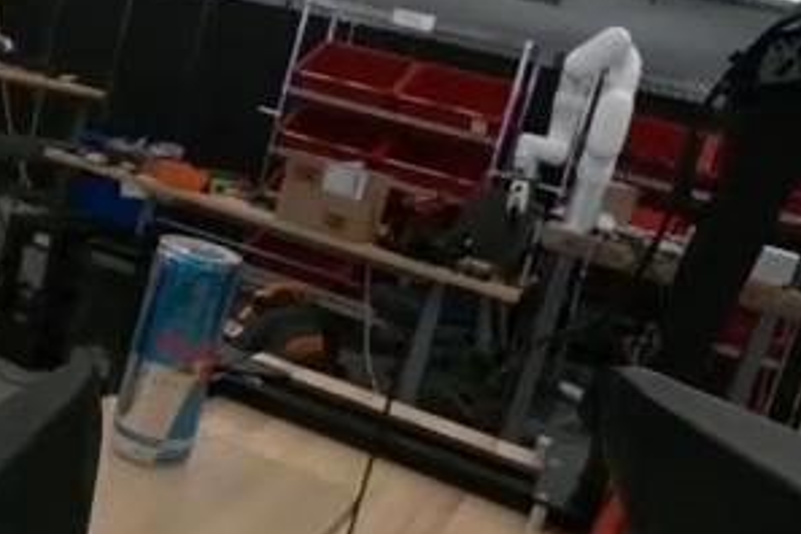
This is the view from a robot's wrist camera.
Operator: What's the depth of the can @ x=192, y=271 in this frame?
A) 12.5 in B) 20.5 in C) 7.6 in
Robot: B) 20.5 in
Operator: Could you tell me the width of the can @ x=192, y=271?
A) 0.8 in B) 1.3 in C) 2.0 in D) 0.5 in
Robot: C) 2.0 in
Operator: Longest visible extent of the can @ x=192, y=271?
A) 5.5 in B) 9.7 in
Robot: A) 5.5 in
